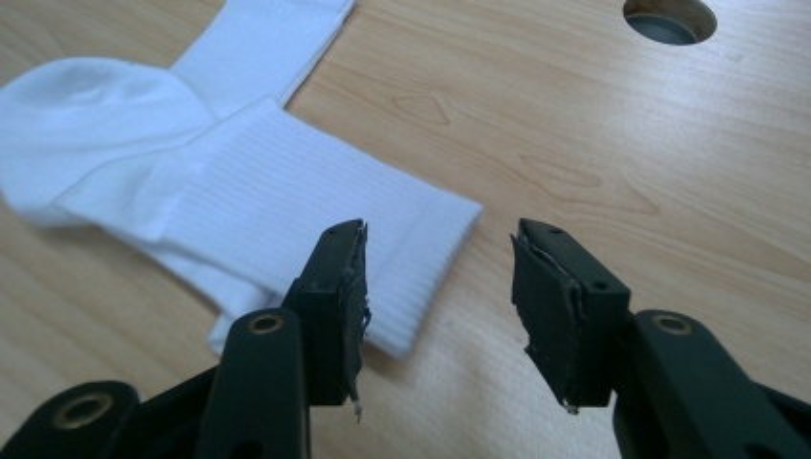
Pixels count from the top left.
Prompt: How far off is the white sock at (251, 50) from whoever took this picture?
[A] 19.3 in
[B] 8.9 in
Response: B

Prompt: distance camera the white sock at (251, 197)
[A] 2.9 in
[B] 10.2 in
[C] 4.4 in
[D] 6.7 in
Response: D

